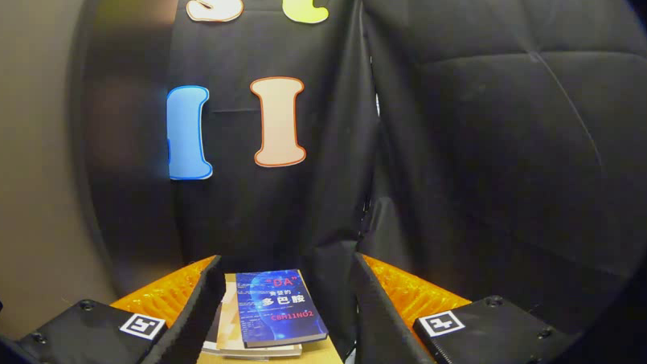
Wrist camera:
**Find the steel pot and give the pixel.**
not in the image

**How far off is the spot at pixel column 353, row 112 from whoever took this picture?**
84.9 cm

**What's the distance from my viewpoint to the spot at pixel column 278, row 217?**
84.8 cm

